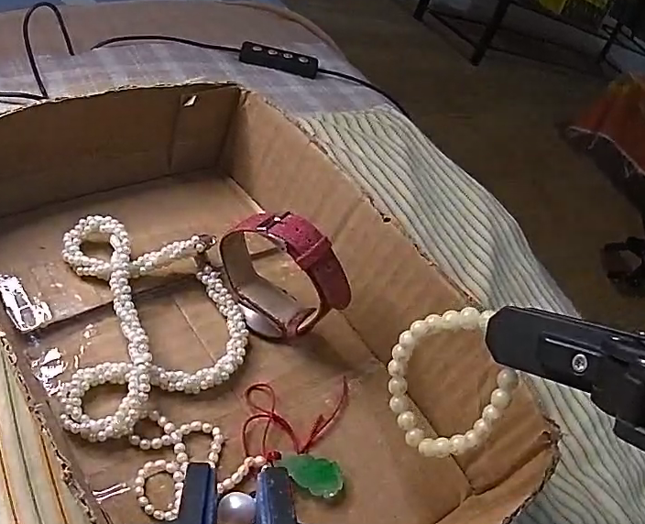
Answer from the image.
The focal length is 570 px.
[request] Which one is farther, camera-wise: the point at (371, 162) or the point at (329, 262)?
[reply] the point at (371, 162)
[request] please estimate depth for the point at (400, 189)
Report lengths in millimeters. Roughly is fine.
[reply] about 394 millimetres
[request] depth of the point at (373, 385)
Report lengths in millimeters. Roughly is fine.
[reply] about 269 millimetres
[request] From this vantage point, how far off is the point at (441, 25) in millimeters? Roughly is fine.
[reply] about 1973 millimetres
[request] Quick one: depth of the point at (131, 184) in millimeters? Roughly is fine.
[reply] about 311 millimetres
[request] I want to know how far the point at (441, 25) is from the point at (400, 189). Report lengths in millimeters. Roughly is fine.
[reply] about 1835 millimetres
